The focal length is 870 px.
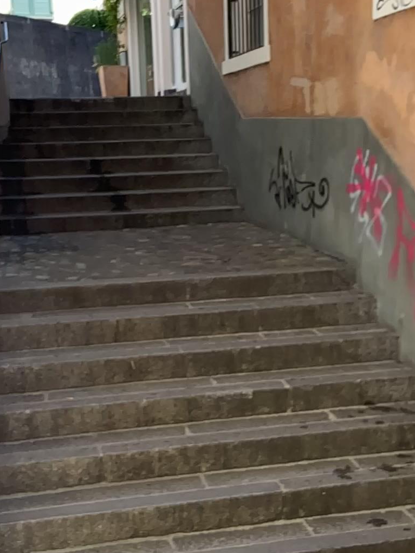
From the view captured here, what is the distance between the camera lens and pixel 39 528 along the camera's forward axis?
4.05 m

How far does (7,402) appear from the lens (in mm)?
4638

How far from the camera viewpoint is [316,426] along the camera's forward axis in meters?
4.70

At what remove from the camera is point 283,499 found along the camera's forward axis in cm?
431

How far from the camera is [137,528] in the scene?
409cm

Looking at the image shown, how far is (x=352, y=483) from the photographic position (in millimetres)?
4428

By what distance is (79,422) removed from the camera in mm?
4571

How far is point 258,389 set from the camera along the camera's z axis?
491 cm
